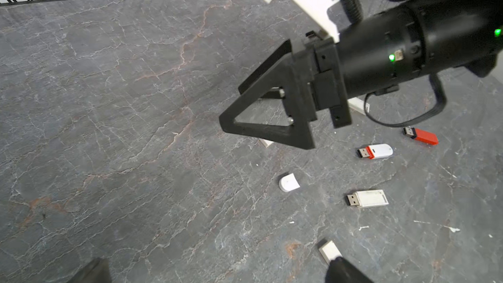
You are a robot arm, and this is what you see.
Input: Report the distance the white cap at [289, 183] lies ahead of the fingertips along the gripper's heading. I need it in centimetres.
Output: 16.0 cm
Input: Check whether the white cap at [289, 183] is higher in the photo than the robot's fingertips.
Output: Yes
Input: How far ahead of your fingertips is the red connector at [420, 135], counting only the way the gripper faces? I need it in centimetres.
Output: 25.9 cm
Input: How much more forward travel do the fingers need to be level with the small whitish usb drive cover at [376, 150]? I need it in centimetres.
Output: 22.0 cm
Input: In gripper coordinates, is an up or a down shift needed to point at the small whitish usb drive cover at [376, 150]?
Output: Down
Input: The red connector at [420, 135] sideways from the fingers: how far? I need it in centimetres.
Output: 31.6 cm to the right
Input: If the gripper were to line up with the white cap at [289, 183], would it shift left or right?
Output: Right
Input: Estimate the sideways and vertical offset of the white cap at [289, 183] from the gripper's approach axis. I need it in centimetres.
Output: 8.6 cm to the right, 8.4 cm down
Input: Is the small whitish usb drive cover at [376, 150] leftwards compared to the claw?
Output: No
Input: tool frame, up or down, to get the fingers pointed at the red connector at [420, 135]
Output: Down
